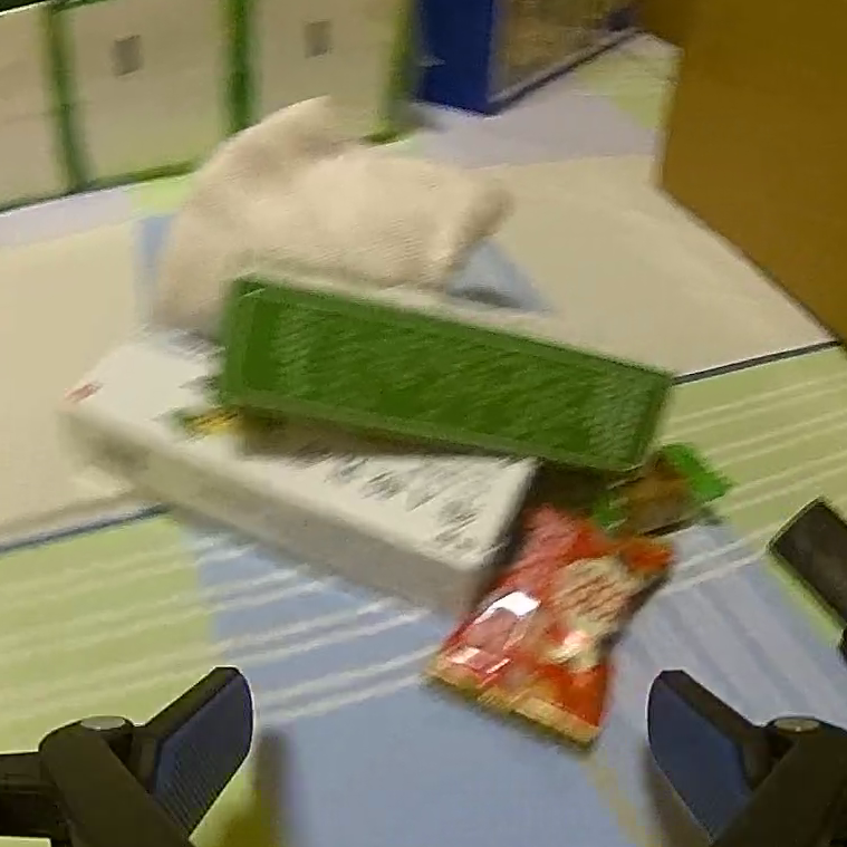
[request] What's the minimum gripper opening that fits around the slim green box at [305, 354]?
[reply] 1 in
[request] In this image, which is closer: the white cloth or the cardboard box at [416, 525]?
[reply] The cardboard box
